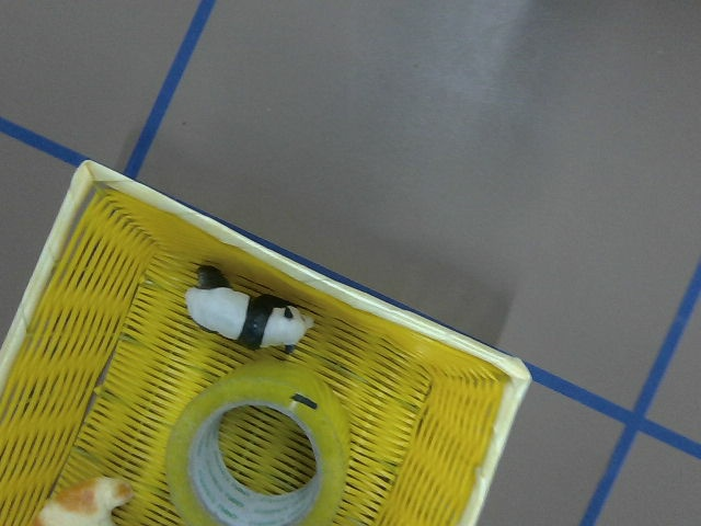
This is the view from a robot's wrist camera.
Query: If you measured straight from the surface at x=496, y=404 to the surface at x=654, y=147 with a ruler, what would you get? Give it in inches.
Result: Around 9.6 in.
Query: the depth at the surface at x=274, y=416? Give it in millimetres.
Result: Around 361 mm.
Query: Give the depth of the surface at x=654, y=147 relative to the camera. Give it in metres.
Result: Around 0.377 m.
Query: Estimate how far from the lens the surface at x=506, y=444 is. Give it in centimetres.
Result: Around 37.4 cm.
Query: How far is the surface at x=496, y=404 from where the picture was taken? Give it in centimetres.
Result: Around 27.4 cm.
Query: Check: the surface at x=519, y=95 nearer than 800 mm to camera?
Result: Yes.
